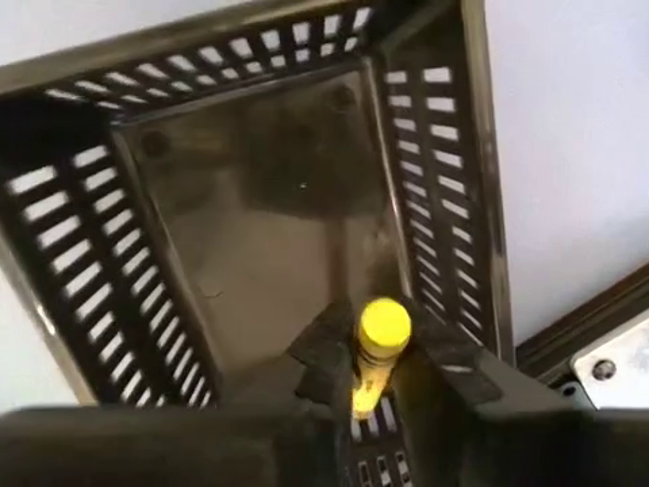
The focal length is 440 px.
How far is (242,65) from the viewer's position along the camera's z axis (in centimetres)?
11.5

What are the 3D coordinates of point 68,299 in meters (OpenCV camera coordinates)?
(-0.062, 0.014, 0.108)

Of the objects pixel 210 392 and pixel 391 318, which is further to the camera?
pixel 210 392

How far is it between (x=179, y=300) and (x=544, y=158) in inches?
5.46

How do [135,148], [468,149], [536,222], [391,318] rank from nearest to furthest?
[391,318] → [468,149] → [135,148] → [536,222]

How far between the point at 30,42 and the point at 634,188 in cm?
20.6

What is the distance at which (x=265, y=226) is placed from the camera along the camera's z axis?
153 mm

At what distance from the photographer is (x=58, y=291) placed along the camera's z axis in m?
0.105

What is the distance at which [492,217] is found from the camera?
0.335 feet

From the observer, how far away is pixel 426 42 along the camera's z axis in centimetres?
10.4

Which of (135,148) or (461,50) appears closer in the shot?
(461,50)

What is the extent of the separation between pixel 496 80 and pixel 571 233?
66 mm

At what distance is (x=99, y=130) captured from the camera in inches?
5.10

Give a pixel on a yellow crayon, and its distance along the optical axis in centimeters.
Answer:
[377,344], 7.7 centimeters

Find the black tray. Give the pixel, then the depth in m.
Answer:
(252, 203), 0.150 m

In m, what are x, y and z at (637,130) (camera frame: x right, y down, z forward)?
(0.110, -0.040, 0.151)

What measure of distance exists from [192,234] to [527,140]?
0.394 feet

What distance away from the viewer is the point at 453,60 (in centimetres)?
9.5

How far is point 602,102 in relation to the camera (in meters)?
0.146
